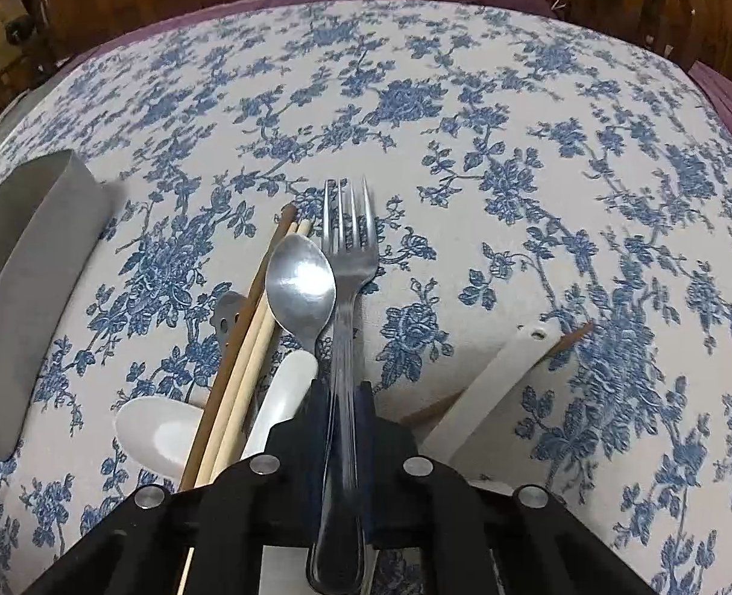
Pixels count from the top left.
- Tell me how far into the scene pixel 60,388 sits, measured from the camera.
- Roughly 15.0 centimetres.
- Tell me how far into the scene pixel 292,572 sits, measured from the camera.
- Roughly 9.7 centimetres.
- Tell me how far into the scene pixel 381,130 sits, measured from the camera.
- Roughly 22.1 centimetres.
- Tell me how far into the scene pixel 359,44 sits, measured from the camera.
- Roughly 29.8 centimetres.
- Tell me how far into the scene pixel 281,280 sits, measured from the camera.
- Roughly 15.9 centimetres.
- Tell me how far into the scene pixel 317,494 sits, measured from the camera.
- Roughly 7.3 centimetres.
